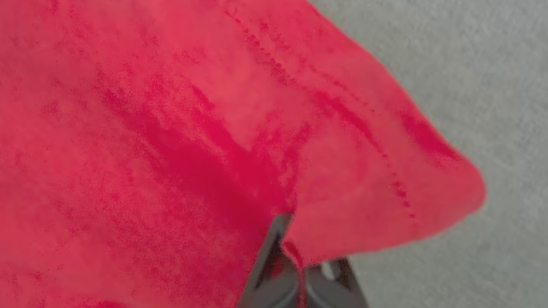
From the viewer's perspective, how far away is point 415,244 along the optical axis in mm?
165

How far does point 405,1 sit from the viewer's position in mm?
175

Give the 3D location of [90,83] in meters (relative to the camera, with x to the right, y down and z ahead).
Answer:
(-0.066, -0.025, 0.158)

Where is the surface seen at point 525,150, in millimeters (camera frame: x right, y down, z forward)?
(107, -2, 176)

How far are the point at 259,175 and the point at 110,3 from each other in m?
0.080

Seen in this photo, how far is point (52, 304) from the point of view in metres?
0.153

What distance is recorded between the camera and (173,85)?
0.158 metres

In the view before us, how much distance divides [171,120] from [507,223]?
143 millimetres

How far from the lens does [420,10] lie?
176 mm

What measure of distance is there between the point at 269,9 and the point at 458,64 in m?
0.081

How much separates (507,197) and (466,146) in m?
0.029

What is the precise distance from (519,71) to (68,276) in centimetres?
19.8

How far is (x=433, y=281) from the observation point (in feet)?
0.544

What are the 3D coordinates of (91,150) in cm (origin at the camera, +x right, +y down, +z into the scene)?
(-6.5, -0.1, 15.4)

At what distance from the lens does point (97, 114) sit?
0.157 meters

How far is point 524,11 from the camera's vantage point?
18.3 cm

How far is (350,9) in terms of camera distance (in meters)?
0.171
